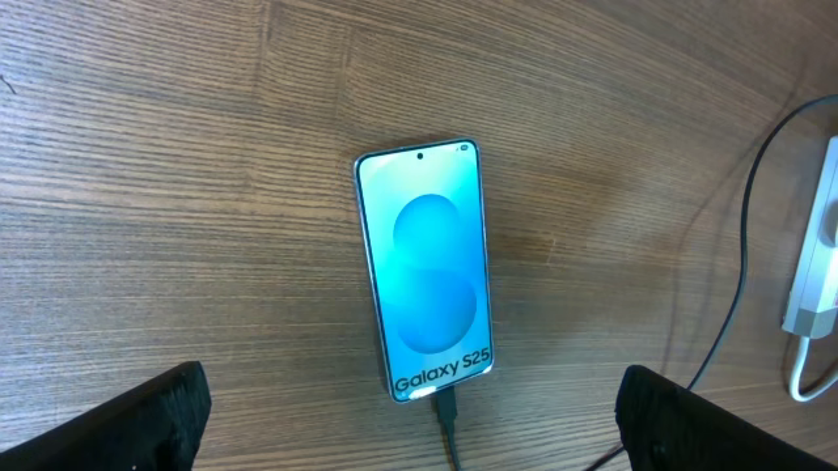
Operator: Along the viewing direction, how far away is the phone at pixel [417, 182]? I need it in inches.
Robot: Roughly 8.7 inches.
